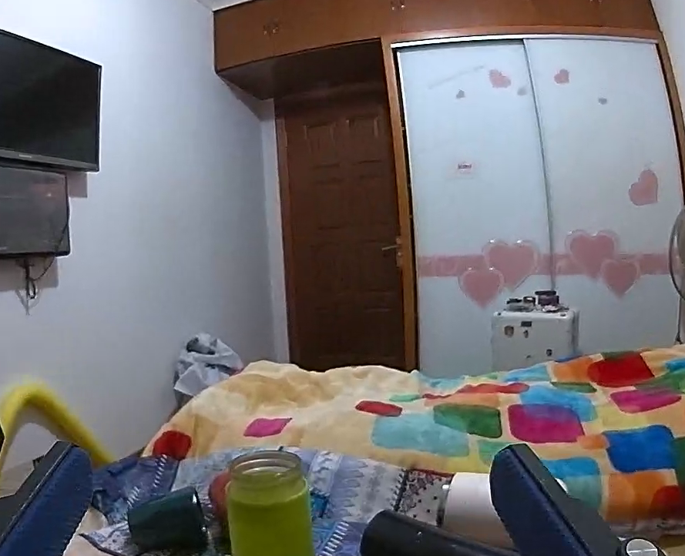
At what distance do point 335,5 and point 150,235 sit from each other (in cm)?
160.9

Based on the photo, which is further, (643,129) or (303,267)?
(303,267)

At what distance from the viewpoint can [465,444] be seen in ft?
2.628

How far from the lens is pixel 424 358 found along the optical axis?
2.366m

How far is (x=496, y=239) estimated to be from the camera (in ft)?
7.360

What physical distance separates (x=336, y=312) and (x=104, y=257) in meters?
1.722

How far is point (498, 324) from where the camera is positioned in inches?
75.60

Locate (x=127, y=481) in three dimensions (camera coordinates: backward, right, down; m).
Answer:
(-0.815, -0.422, 0.403)

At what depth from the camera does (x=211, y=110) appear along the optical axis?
2.524 m

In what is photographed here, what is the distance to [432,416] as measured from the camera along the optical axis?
2.914 feet

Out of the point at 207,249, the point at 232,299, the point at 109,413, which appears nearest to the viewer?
the point at 109,413

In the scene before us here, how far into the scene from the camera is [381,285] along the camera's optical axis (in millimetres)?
3019

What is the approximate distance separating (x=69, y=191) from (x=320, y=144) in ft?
6.209

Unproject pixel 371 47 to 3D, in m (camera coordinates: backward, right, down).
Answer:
(-2.411, 0.187, -1.271)

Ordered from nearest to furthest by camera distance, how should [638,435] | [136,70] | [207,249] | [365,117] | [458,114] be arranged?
[638,435]
[136,70]
[458,114]
[207,249]
[365,117]

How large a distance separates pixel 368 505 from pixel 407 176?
1869mm

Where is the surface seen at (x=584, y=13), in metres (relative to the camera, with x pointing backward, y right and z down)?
(-1.991, 1.302, -1.401)

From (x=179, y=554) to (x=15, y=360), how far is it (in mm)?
1139

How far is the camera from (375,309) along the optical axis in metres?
3.040

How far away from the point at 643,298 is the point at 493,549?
2.128m

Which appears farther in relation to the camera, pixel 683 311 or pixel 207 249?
pixel 207 249

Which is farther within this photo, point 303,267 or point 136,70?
point 303,267

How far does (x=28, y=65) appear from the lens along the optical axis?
1.196 metres
